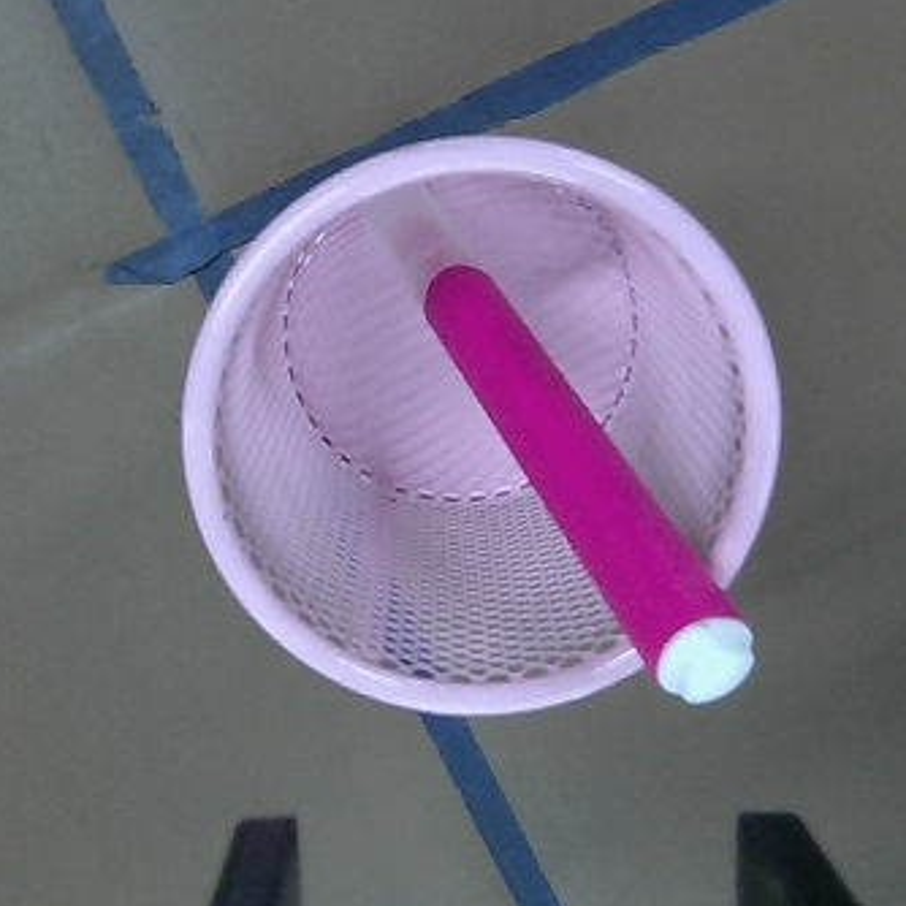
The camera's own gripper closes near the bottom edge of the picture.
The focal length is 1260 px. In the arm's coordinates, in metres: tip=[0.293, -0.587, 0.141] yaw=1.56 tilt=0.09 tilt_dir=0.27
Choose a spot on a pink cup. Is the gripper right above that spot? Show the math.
Pink cup: at (378, 530)
Going straight down, the gripper lands at: (490, 734)
Gap right in the image ≈ -0.018 m
Gap up in the image ≈ 0.017 m
Image right, in the arm's axes = (cos(yaw), sin(yaw)) = (cos(1.56), sin(1.56)) = (0.011, 1.000)
Image up, in the arm's axes = (-sin(yaw), cos(yaw)) = (-1.000, 0.011)
Move = gap right × image right + gap up × image up = -0.018 × (0.011, 1.000) + 0.017 × (-1.000, 0.011) = (-0.017, -0.018) m
Goal = tip + move = (0.293, -0.587) + (-0.017, -0.018) = (0.276, -0.605) m
Length of the move = √((-0.017)² + (-0.018)²) = 0.025 m
Lined up (within 0.02 m)? 0.025 ≥ 0.02, so no
